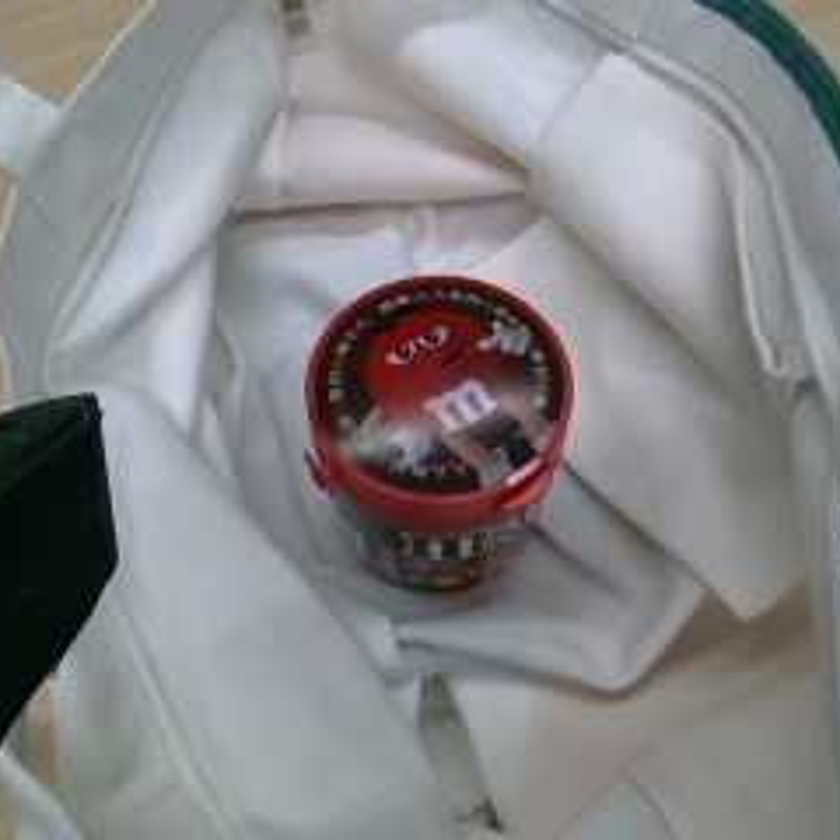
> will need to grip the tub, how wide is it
2.3 in
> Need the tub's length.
3.4 in
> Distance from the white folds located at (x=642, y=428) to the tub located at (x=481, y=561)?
3.1 in
